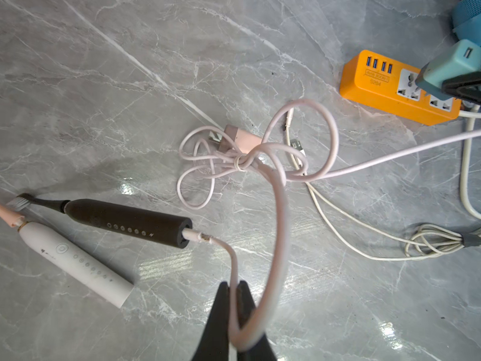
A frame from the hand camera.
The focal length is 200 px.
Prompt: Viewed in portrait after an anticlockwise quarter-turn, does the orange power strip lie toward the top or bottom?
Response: top

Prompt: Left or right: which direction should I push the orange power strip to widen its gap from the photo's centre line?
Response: right

